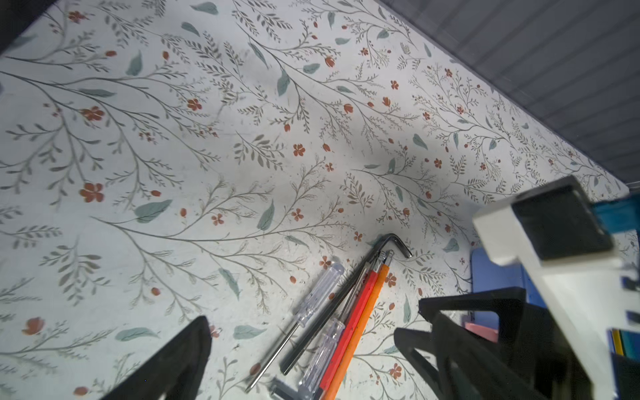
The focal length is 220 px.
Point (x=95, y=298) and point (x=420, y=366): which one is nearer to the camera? Point (x=420, y=366).
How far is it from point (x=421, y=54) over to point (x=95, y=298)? 557 mm.
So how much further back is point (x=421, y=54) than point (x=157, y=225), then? 202 mm.
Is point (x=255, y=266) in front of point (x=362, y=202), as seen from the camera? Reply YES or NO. YES.
